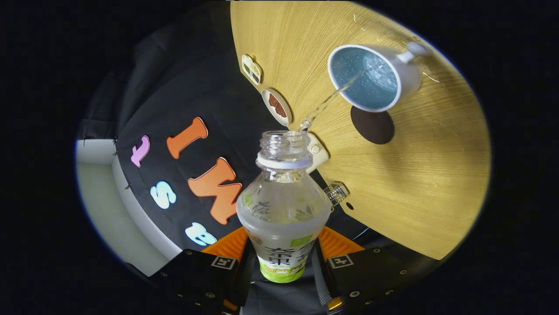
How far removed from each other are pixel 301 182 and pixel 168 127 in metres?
1.008

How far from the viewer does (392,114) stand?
0.558 ft

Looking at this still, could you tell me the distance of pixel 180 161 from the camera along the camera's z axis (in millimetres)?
702

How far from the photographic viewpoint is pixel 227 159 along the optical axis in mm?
718

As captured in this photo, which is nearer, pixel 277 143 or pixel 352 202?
pixel 277 143

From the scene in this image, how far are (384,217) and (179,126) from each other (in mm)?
1170

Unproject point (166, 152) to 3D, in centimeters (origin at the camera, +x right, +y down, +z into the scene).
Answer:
(-75.2, -7.9, 69.4)

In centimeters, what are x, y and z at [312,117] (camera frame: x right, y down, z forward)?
(8.8, -15.6, 40.2)

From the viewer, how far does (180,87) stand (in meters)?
0.667

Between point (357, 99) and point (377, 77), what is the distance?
0.247ft

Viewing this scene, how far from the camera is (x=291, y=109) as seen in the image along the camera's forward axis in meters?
0.476

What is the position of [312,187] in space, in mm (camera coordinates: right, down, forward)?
(19, 18, 89)

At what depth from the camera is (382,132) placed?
0.711 feet

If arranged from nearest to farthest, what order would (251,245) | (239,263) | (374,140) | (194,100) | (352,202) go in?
(239,263)
(251,245)
(374,140)
(352,202)
(194,100)

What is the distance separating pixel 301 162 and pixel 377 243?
3.181 ft

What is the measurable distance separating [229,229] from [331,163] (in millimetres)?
724

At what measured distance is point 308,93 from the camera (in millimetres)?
326

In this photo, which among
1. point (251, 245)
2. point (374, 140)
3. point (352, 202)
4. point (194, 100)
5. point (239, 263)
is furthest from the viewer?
point (194, 100)

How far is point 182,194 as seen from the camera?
71.2 centimetres

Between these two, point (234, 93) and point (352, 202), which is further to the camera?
point (234, 93)

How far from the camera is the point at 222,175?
0.720 m

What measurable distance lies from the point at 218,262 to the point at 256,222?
4.4 centimetres

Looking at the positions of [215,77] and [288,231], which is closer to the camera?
[288,231]
